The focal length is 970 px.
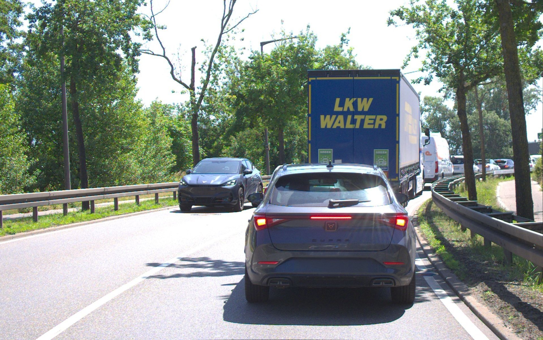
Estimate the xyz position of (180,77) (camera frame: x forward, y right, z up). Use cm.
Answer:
(3873, -358, 352)

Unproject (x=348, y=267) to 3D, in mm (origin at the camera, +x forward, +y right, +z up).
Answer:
(9028, 730, -929)

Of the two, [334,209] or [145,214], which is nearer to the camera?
[334,209]

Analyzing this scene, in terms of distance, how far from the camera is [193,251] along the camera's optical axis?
1610 cm

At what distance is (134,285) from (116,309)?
6.30ft

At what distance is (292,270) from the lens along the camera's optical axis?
8971 millimetres

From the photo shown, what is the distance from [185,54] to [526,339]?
32.1 metres

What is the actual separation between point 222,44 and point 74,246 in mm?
23422

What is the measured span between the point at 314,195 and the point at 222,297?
83.2 inches

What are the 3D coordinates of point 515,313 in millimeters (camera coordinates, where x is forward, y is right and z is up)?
(8743, 2213, -1318)

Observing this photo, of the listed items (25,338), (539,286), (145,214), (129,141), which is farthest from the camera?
(129,141)

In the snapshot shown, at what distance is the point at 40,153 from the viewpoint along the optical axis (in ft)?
129

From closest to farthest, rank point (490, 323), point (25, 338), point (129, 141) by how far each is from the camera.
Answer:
1. point (25, 338)
2. point (490, 323)
3. point (129, 141)

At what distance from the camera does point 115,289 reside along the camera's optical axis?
439 inches

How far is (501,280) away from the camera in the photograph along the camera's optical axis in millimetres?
10796

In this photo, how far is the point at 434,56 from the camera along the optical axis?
25986 millimetres

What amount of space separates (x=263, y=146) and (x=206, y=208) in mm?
34534

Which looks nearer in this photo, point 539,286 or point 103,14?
point 539,286

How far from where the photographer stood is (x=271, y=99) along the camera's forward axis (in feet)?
159

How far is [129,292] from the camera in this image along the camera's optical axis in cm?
1092

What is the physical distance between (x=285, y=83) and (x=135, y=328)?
134 ft

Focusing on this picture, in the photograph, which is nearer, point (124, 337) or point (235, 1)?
point (124, 337)

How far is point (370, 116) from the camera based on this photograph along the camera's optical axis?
26.7 meters
